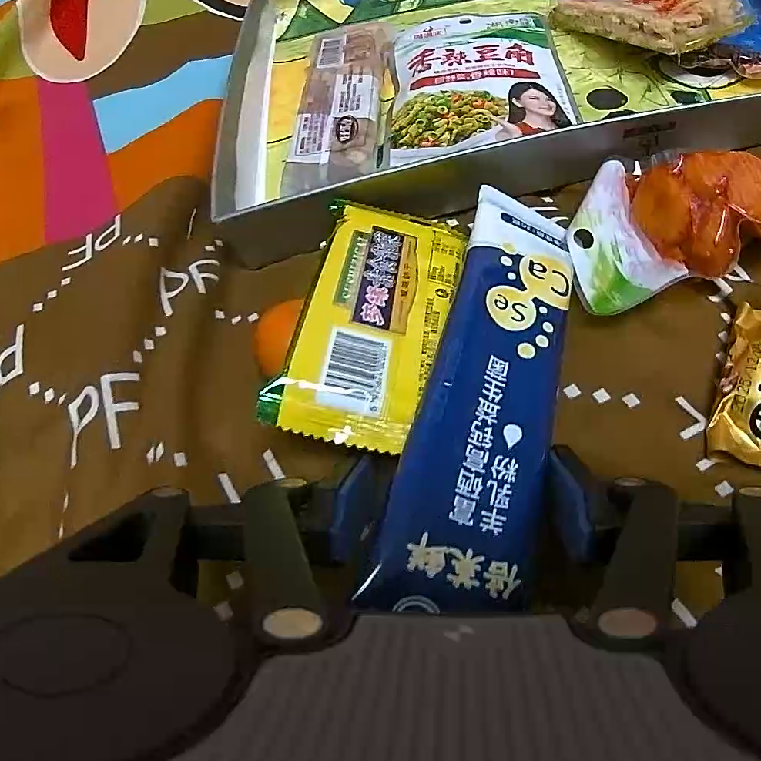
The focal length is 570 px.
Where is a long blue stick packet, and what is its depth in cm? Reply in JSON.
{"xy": [462, 517], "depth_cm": 12.4}
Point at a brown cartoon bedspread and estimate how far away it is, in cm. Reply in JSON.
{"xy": [25, 377], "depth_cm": 16.4}
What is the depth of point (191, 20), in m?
0.342
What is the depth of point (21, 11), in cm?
27.6
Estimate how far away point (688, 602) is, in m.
0.127
